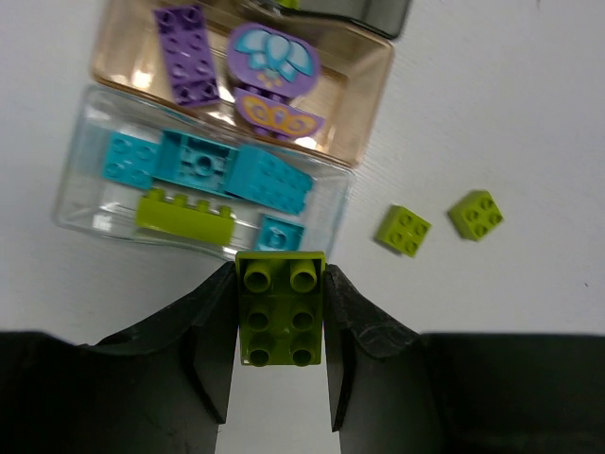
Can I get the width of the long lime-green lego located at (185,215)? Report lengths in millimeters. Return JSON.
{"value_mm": 22}
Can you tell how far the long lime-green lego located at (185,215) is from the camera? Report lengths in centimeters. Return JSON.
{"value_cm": 24.5}
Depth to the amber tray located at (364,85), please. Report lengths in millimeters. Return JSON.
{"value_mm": 254}
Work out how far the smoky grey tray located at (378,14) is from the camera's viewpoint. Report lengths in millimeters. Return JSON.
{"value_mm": 256}
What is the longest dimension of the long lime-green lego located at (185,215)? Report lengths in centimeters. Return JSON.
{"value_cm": 6.3}
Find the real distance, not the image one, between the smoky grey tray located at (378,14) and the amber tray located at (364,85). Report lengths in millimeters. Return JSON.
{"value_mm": 51}
